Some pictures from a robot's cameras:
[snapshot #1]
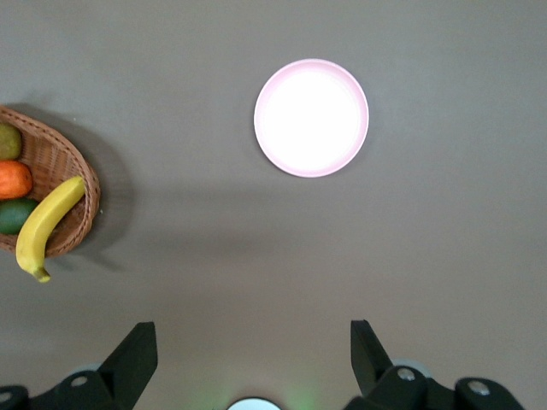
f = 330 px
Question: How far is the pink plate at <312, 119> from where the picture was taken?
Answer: About 58 cm.

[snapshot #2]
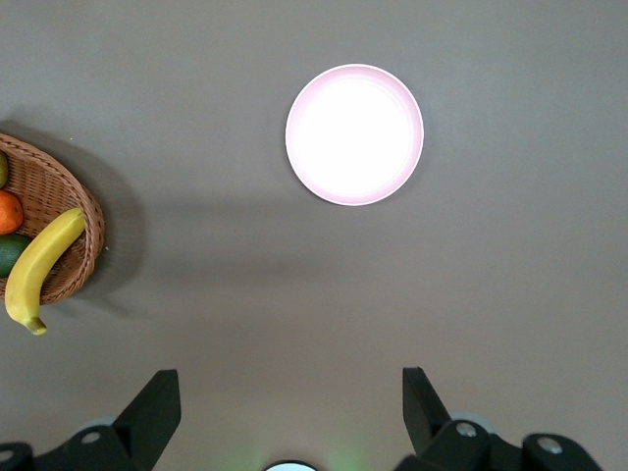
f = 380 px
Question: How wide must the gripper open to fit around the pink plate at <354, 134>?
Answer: About 20 cm.

